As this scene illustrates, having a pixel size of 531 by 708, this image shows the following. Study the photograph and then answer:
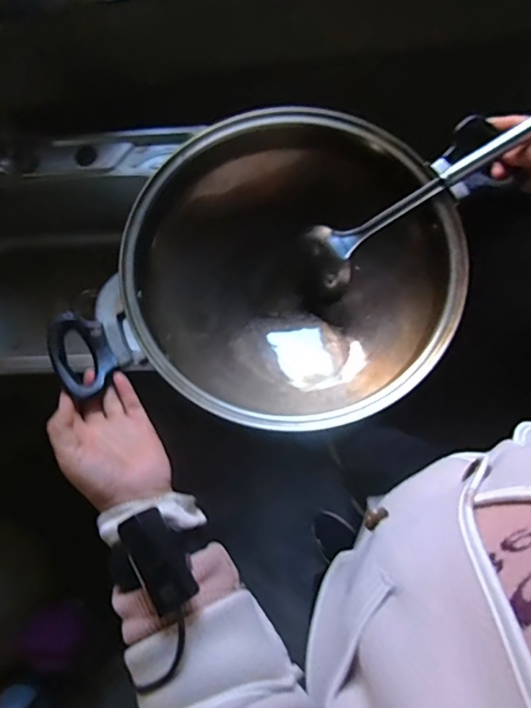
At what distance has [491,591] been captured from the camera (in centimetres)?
23.9

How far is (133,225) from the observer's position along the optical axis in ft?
1.719

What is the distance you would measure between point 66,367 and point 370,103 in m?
0.707

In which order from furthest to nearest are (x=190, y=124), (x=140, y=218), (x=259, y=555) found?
1. (x=259, y=555)
2. (x=190, y=124)
3. (x=140, y=218)

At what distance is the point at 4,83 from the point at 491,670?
2.985 ft

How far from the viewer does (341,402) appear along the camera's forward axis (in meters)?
0.536

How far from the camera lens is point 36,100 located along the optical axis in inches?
29.97

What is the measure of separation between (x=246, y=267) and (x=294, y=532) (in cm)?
90.3

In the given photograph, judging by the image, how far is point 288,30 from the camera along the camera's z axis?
774 mm

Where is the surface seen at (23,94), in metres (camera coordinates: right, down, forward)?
(-0.388, -0.413, 0.751)

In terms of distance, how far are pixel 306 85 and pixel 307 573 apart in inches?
43.33

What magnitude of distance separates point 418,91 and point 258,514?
102.4 centimetres

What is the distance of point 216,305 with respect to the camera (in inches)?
23.84

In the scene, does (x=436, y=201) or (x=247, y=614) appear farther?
(x=436, y=201)

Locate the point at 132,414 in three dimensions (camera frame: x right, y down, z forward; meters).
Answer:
(-0.132, 0.060, 0.474)

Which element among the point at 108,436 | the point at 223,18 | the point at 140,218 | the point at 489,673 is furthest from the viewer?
the point at 223,18

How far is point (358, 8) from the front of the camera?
2.552 ft

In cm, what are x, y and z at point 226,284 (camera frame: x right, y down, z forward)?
(-5.2, -8.8, 62.2)

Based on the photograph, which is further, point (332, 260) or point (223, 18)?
point (223, 18)

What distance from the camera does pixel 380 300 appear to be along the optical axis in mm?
597

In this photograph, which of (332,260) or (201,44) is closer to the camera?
(332,260)

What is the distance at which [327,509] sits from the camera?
133.8 centimetres

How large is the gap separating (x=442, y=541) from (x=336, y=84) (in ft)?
2.591
